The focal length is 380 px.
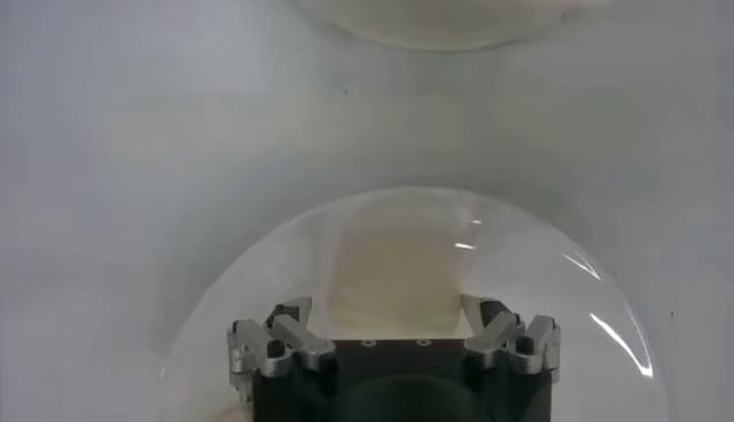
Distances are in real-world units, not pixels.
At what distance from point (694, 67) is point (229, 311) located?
1.142 feet

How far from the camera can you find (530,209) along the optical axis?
0.250 meters

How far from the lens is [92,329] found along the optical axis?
23.5 centimetres

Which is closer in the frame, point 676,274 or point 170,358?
point 170,358

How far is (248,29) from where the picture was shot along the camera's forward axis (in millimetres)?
243

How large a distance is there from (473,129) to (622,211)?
0.117 metres

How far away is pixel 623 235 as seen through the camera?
25.4 centimetres

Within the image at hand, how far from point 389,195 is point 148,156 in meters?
0.155

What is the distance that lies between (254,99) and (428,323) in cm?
18.7

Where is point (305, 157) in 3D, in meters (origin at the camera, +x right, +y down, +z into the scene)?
(-0.041, -0.039, 0.243)

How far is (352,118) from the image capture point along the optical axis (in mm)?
245

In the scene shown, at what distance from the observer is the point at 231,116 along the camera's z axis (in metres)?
0.242

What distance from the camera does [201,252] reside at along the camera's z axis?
0.785 ft

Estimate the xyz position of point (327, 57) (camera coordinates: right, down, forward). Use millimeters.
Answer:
(-28, -104, 245)

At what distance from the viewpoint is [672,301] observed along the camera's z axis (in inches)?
10.06

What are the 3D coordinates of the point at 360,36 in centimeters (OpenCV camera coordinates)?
(-0.6, -11.9, 24.6)

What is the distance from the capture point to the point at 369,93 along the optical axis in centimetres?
24.6

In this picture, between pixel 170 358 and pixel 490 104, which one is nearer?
pixel 170 358

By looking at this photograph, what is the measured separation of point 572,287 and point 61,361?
325 mm

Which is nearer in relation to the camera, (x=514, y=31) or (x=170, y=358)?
(x=170, y=358)

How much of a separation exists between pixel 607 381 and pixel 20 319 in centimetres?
37.4
